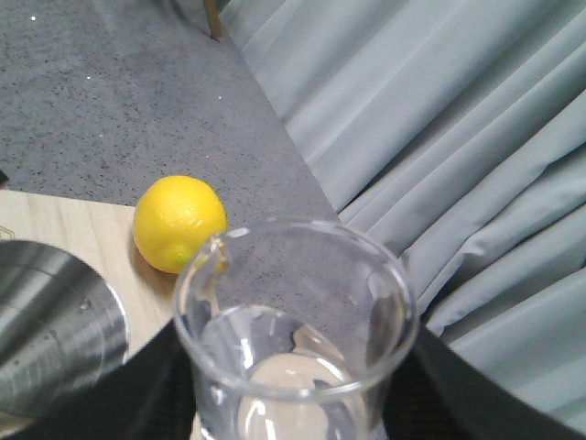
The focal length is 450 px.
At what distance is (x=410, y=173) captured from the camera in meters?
0.599

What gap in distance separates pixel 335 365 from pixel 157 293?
0.228 m

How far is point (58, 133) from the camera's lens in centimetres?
38.3

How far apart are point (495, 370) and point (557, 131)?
279 mm

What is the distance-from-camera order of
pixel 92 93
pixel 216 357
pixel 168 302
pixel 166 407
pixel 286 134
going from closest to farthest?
pixel 166 407 → pixel 216 357 → pixel 168 302 → pixel 92 93 → pixel 286 134

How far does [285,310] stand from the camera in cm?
12.1

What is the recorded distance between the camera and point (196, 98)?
1.968ft

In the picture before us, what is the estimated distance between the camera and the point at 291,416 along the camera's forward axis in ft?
0.264

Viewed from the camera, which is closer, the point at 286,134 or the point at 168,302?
the point at 168,302

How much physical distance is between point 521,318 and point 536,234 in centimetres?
9.4

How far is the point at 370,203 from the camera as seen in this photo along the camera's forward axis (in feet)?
2.099

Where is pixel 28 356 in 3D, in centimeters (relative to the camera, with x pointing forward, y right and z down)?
(11.2, -6.6, 3.6)

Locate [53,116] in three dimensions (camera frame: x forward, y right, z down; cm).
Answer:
(39.2, -21.0, -8.1)

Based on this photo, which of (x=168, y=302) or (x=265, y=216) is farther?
(x=265, y=216)

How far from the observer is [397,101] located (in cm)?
62.3

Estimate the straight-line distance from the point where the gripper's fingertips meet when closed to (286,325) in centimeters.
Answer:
0.8

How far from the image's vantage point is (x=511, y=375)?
0.522 metres

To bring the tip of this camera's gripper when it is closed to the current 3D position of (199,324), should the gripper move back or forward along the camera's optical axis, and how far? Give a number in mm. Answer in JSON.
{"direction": "back", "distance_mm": 17}

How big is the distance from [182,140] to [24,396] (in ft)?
1.400

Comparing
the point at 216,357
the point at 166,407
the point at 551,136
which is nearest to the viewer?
the point at 166,407

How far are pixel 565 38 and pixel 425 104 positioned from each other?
0.555 ft

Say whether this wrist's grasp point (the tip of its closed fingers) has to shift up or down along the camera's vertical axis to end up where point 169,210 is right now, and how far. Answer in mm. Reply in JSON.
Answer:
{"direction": "up", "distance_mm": 32}

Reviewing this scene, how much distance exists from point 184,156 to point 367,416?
1.425ft

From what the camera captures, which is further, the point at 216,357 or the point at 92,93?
the point at 92,93

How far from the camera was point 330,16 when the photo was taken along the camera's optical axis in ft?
2.308

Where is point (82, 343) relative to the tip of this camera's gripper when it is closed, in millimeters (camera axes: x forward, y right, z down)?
(2, -57, 3)

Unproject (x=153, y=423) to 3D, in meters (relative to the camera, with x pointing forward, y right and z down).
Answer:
(0.072, -0.023, 0.034)
